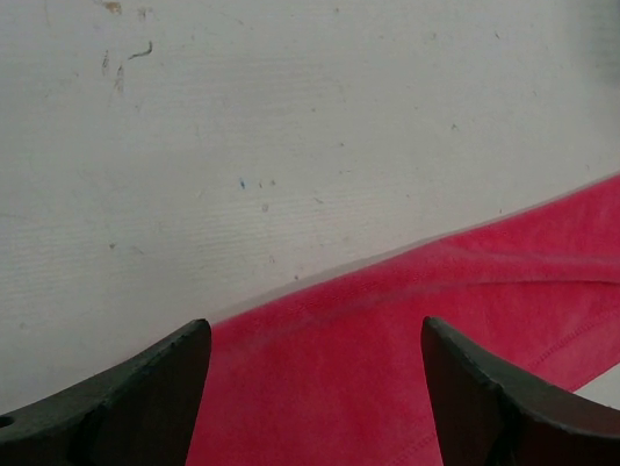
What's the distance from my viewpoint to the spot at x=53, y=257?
0.236 meters
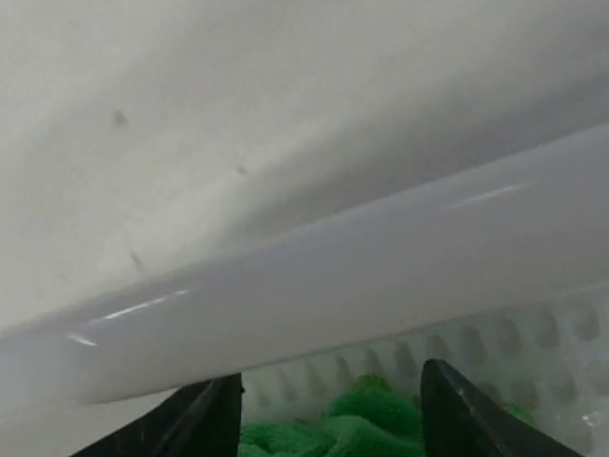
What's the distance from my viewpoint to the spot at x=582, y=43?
0.146 meters
